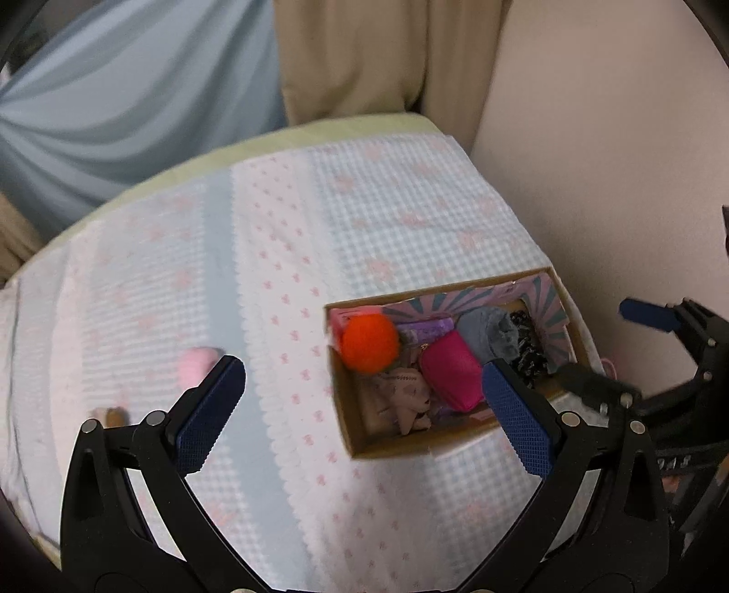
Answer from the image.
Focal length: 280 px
Please give distance of the cardboard box at (346, 424) from the pale crumpled cloth at (406, 397). Report lengths in cm. 9.0 cm
Could you check if the pink scrunchie at (196, 365) is closer to the camera than 19 cm? (Y/N) N
Less than 66 cm between the lens and the magenta pouch at (451, 370)? (Y/N) Y
Please report the distance between the lens and the rolled grey cloth at (488, 333). Report lengths in cm. 30.3 cm
What's the range from the camera to the cardboard box at (346, 424), in cm? 23.6 cm
Please estimate how far the spot at (126, 339) lies from the magenta pouch at (451, 370). Report lengths in cm. 49.6 cm
Tell me how far into the scene the orange pom-pom at (369, 342) sits, measured from the camera. Report lengths in cm. 28.9 cm
